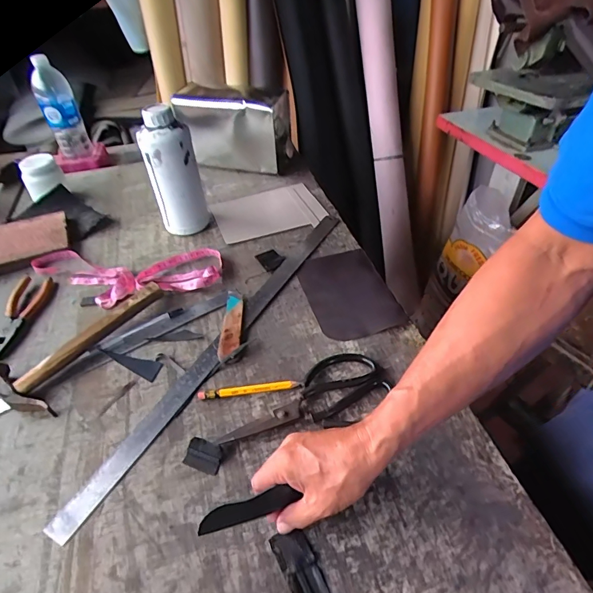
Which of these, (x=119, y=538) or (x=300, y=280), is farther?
(x=300, y=280)

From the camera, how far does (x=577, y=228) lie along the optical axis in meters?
0.320

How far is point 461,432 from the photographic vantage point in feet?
1.508

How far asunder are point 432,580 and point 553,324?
243 millimetres

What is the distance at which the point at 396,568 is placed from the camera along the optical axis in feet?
1.209

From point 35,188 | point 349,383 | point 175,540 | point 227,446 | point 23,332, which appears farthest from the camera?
point 35,188

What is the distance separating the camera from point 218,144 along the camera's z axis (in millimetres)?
1077

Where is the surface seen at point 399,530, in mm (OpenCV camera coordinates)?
(97, 220, 391)

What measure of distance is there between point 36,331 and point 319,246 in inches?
18.48

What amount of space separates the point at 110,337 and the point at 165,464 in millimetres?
227

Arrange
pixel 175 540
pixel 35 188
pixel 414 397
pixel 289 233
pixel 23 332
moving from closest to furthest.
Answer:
1. pixel 414 397
2. pixel 175 540
3. pixel 23 332
4. pixel 289 233
5. pixel 35 188

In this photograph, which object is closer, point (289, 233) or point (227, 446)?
point (227, 446)

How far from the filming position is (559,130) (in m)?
1.095

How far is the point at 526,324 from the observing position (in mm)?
344

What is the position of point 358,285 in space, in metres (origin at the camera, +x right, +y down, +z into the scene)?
(0.098, -0.018, 0.654)

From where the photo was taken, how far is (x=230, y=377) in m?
0.539

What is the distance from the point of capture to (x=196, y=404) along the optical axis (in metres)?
0.509

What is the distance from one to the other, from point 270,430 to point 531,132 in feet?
3.576

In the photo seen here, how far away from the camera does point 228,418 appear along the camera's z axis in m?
0.492

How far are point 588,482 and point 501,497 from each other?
0.147 metres

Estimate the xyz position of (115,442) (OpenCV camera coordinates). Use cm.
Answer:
(-20.9, 16.9, 48.1)

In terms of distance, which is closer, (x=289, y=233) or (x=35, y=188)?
(x=289, y=233)

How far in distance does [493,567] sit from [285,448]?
0.684 feet
